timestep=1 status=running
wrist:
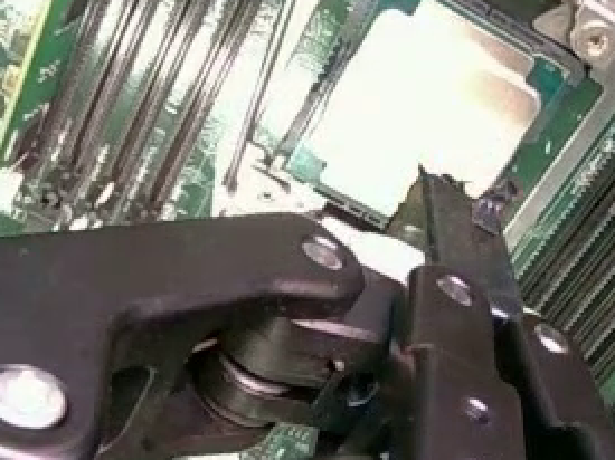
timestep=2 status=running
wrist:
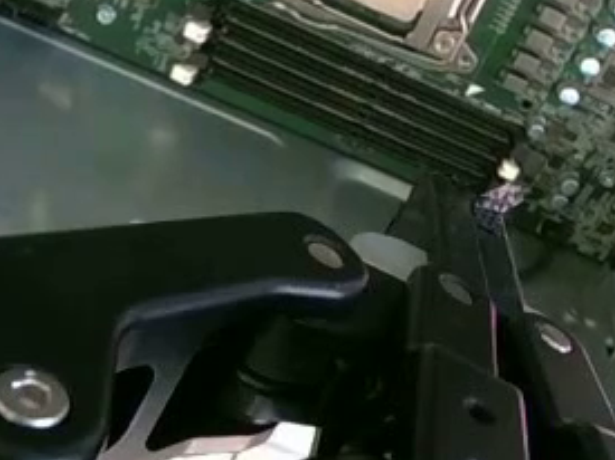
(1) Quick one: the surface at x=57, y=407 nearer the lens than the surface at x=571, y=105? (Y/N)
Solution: Y
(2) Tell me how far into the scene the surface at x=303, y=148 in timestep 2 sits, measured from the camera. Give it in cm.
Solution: 40.3 cm
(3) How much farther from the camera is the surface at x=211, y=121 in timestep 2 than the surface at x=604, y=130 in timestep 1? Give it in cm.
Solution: 18.8 cm
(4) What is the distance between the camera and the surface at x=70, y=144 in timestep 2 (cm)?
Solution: 34.4 cm
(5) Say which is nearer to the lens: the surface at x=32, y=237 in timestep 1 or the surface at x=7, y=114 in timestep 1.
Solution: the surface at x=32, y=237 in timestep 1
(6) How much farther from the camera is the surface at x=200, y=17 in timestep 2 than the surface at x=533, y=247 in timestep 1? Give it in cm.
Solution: 14.7 cm
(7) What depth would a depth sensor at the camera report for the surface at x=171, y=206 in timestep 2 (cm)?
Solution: 33.7 cm
